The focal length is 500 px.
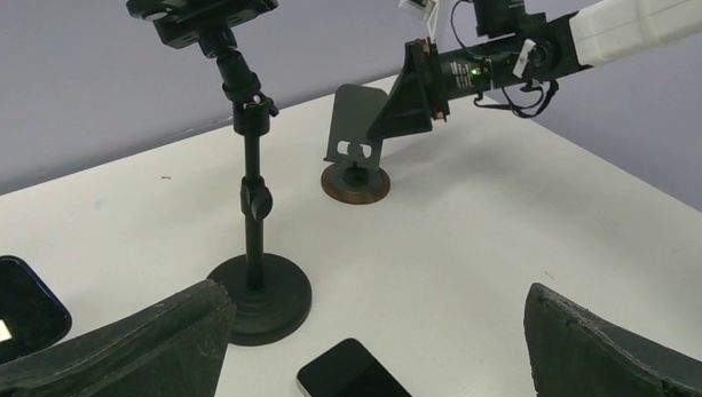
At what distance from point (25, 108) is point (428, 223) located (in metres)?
0.49

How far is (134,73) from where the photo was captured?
0.66 m

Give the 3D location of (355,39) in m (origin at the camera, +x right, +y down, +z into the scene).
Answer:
(0.010, -0.269, 0.866)

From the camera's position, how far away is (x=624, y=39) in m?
0.43

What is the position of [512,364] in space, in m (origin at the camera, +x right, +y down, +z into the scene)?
(0.159, 0.163, 0.467)

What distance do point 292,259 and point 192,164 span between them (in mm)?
223

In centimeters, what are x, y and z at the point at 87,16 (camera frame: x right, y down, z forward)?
(-29.6, -20.4, 59.8)

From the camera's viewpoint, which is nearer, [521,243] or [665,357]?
[665,357]

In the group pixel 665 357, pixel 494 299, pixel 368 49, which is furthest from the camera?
pixel 368 49

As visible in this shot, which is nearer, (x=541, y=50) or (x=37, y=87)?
(x=541, y=50)

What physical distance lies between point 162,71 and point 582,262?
59.4 centimetres

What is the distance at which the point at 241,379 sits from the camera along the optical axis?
17.45 inches

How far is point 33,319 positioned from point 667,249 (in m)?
0.69

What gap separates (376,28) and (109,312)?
62.7 centimetres

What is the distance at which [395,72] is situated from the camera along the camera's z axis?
0.97 m

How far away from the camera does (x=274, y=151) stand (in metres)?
0.72

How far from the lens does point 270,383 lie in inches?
17.34

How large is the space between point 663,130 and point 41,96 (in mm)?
841

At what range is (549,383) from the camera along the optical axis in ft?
0.38

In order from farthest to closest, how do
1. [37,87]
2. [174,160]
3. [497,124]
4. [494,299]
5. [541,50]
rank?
[497,124], [174,160], [37,87], [494,299], [541,50]

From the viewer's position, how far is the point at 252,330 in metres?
0.47

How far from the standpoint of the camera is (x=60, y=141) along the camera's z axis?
64.8cm

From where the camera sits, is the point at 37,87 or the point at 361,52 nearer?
the point at 37,87
